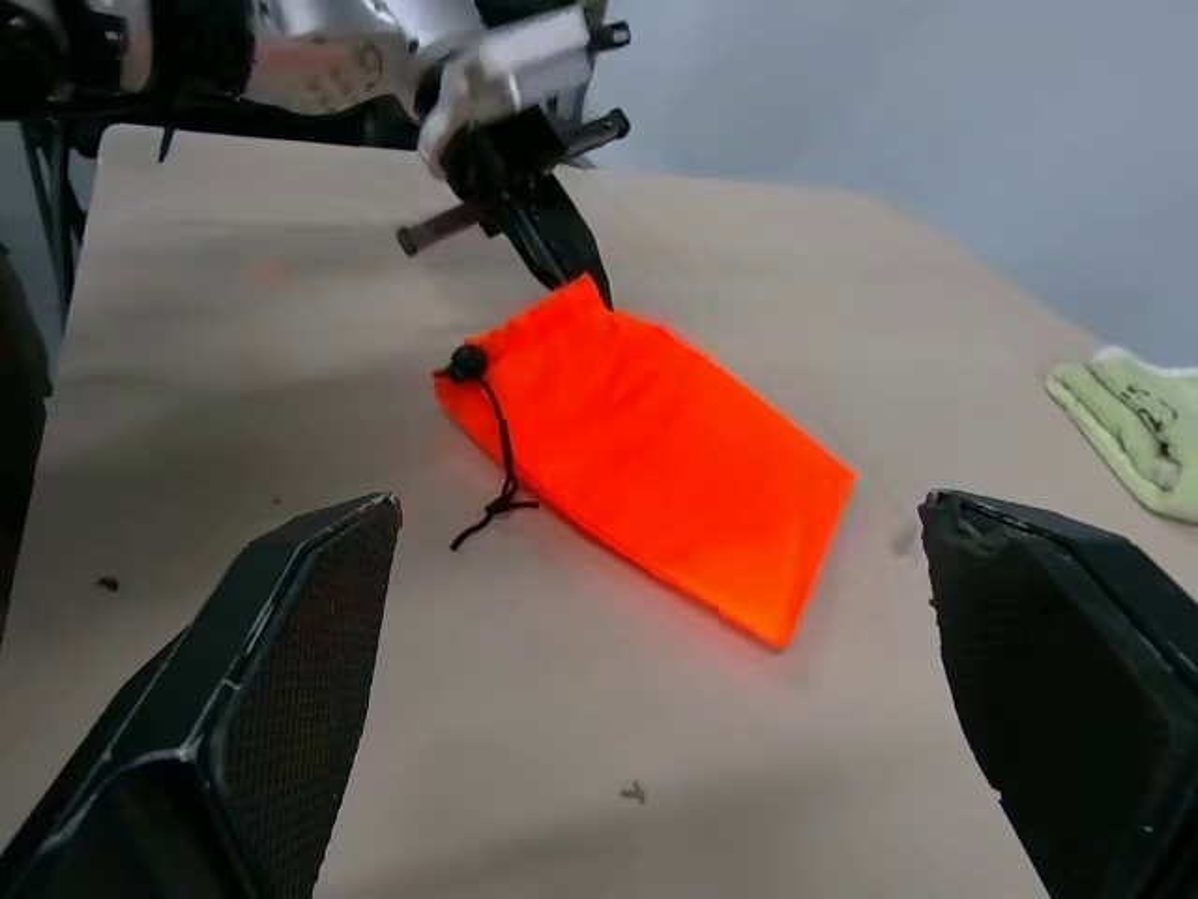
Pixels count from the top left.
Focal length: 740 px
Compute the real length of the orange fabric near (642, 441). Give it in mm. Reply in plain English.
Physically, the orange fabric near (642, 441) is about 187 mm in length.
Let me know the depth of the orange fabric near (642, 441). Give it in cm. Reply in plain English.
From the viewpoint of this photo, the orange fabric near (642, 441) is 35.0 cm away.
